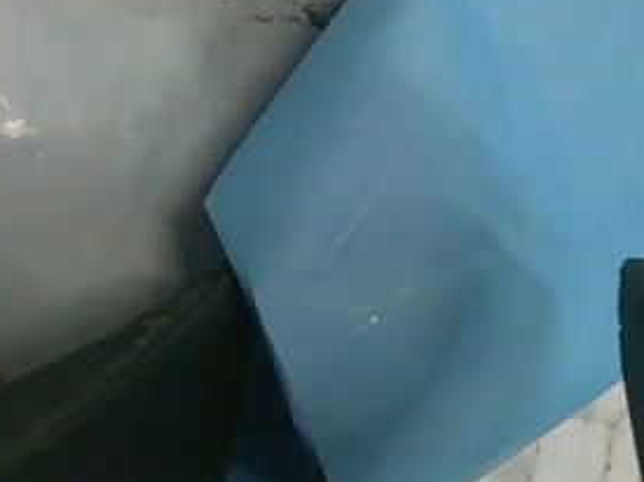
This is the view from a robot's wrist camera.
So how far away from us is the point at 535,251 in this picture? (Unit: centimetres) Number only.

16.0

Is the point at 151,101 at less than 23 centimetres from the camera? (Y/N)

Y

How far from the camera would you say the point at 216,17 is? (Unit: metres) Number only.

0.155

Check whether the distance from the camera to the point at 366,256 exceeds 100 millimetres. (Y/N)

Y

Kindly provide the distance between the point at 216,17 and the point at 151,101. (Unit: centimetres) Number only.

1.8

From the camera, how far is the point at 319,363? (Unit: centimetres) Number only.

14.0

